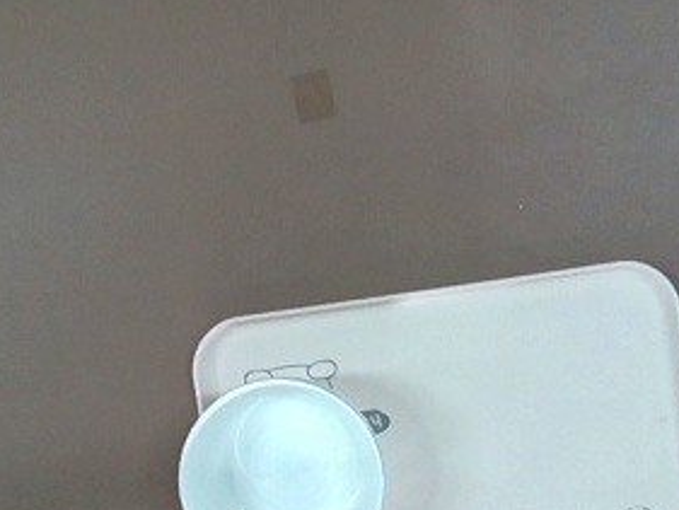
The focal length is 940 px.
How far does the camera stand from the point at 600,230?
0.575 metres

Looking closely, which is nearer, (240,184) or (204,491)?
(204,491)

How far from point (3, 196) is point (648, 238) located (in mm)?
404

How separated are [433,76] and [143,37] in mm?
181

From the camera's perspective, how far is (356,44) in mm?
588

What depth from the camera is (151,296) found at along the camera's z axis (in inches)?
23.48

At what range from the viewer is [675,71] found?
0.573 metres

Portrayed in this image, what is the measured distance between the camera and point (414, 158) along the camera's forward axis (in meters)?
0.584

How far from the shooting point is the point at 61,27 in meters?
0.602

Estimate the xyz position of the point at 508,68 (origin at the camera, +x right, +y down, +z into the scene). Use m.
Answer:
(0.104, -0.113, 0.580)

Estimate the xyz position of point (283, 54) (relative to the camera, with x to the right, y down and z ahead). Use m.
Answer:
(-0.033, -0.122, 0.591)

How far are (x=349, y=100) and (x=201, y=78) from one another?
9.2 centimetres

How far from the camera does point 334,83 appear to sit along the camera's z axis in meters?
0.589

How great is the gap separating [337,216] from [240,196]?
61 mm

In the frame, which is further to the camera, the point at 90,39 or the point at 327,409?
the point at 90,39

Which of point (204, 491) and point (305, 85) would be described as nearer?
point (204, 491)

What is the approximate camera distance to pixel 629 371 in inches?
22.41

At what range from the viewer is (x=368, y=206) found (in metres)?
0.586

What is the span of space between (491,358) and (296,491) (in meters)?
0.147

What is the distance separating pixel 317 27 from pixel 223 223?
0.133 m

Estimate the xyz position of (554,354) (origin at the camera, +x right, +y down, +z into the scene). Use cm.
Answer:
(13.4, 6.2, 57.3)
